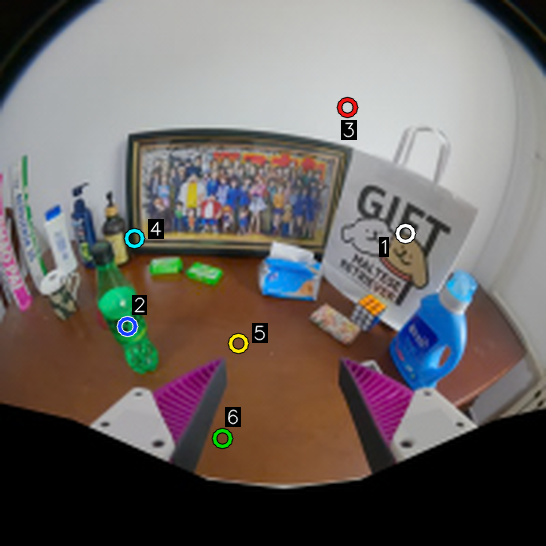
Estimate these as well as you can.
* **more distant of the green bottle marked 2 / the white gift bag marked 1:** the white gift bag
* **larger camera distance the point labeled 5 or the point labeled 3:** the point labeled 3
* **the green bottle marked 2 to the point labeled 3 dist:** 75 centimetres
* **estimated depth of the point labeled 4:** 61 centimetres
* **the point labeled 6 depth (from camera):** 29 centimetres
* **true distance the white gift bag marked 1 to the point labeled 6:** 51 centimetres
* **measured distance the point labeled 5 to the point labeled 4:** 44 centimetres
